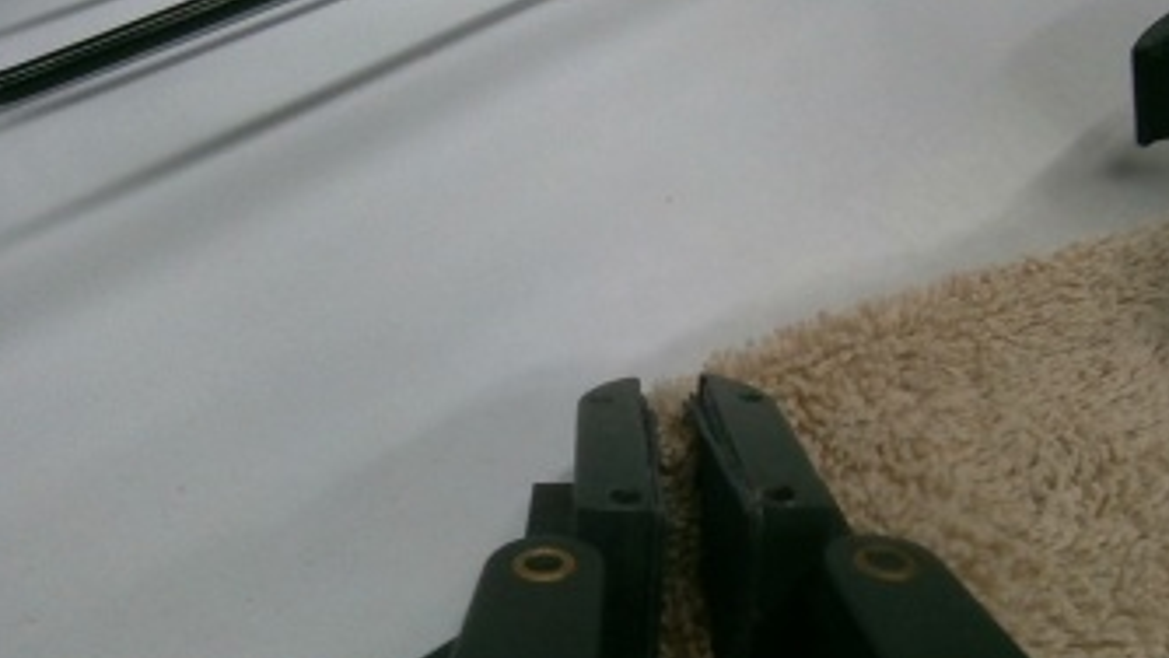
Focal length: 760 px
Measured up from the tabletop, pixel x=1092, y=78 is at 0.0cm.
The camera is 10.8cm above the tabletop.
